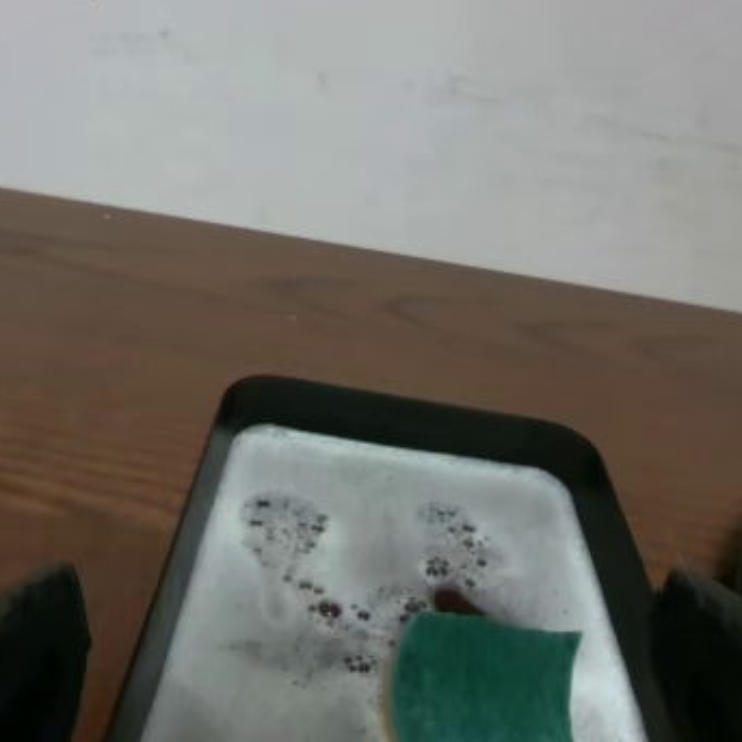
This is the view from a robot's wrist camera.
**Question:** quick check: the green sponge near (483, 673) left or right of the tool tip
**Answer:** right

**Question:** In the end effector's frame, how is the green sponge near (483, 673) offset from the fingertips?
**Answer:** 1.6 inches right, 5.4 inches down, 4.0 inches forward

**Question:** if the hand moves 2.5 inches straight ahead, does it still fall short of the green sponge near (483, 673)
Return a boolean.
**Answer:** true

